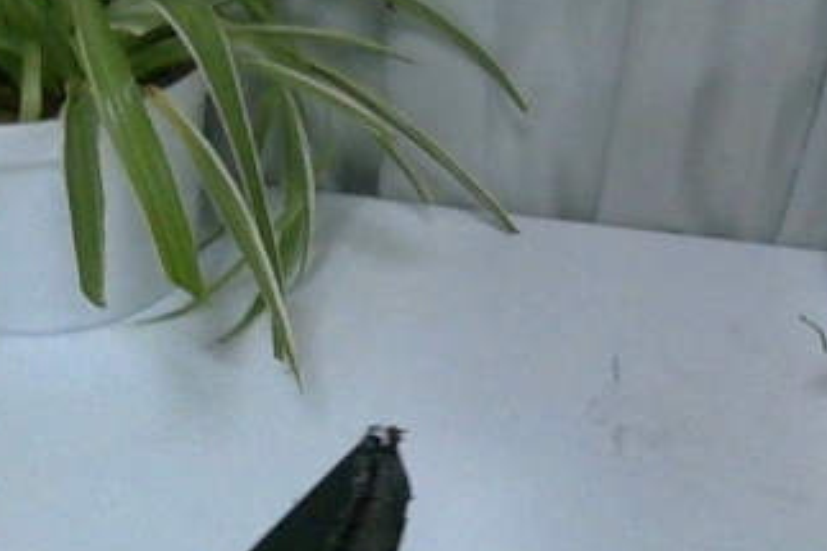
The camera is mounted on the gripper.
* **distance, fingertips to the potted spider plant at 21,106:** 41.4 cm.
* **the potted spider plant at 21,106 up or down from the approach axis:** Down.
